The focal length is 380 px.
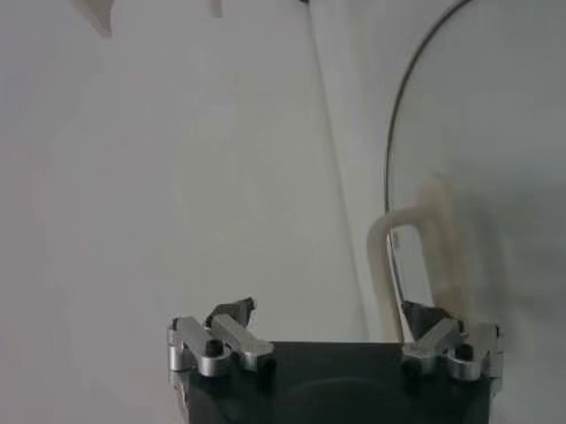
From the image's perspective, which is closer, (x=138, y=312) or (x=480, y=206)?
(x=480, y=206)

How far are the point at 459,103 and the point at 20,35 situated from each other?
1.667ft

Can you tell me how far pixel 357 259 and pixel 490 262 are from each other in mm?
250

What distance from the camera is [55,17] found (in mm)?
475

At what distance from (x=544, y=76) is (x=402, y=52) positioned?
13.2 cm

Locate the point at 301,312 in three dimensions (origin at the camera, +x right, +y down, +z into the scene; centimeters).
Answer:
(2.5, 13.2, 49.6)

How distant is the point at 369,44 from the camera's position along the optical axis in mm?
322

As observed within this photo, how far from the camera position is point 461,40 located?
20.1 centimetres

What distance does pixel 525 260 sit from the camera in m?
0.185

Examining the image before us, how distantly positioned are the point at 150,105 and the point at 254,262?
234 mm

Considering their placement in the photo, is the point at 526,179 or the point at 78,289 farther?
the point at 78,289

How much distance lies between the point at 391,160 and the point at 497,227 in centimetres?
13.6

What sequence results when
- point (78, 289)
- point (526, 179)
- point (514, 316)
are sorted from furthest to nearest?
point (78, 289)
point (514, 316)
point (526, 179)

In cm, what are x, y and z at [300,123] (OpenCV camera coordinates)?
(2.4, -11.5, 49.6)

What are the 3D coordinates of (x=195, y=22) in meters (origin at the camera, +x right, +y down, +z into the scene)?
(-0.109, -0.238, 0.486)

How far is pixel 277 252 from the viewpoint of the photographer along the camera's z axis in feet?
1.622

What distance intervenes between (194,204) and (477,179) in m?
0.356

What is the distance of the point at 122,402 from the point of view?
1.580 feet

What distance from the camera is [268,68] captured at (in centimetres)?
49.2

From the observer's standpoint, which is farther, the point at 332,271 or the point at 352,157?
the point at 332,271

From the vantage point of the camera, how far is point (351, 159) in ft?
1.416

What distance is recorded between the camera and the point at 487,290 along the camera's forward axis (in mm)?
244

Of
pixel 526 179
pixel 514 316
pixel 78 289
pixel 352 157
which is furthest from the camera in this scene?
pixel 78 289
